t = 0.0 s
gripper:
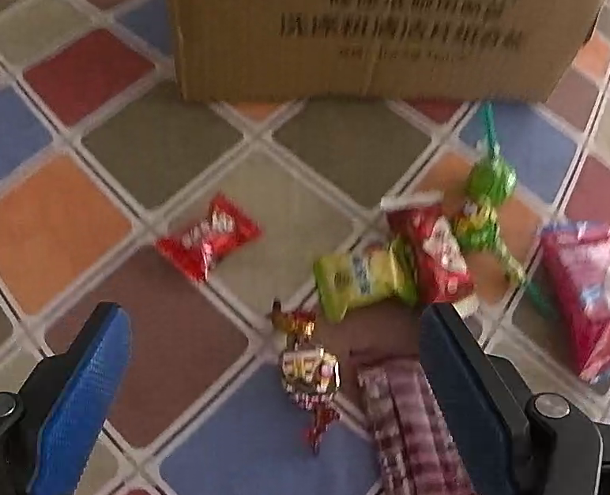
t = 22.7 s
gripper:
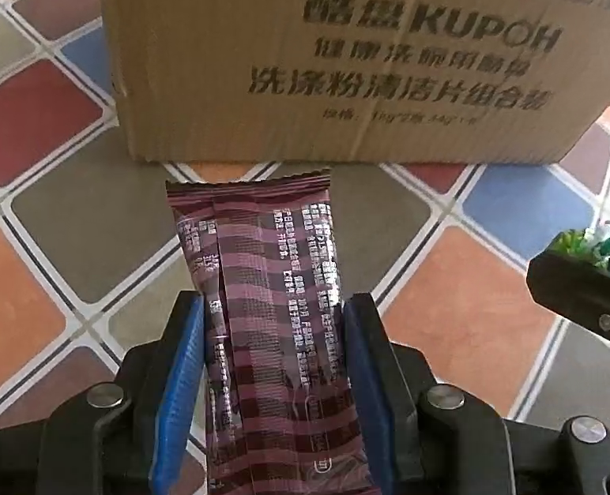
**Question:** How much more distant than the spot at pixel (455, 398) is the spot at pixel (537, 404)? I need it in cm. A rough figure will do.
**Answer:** 10 centimetres

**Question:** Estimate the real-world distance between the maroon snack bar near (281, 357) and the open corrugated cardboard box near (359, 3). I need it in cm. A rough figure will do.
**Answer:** 11 centimetres

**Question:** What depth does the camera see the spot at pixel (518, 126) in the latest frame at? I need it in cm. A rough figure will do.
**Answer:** 21 centimetres

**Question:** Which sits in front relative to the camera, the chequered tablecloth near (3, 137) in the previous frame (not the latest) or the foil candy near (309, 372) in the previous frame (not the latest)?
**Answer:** the foil candy

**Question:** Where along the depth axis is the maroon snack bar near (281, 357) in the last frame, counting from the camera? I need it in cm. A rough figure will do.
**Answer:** 12 centimetres

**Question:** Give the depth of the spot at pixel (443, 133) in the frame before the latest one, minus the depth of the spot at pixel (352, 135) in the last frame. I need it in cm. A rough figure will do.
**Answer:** 6 centimetres

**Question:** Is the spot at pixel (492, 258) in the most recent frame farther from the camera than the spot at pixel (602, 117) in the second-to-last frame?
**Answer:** no

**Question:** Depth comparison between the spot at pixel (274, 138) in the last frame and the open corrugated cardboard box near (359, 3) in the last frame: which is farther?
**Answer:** the spot at pixel (274, 138) in the last frame

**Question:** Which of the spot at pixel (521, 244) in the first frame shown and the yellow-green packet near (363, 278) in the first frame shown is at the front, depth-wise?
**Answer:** the yellow-green packet near (363, 278) in the first frame shown

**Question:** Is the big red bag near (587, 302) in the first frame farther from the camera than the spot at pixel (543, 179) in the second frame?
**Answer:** no

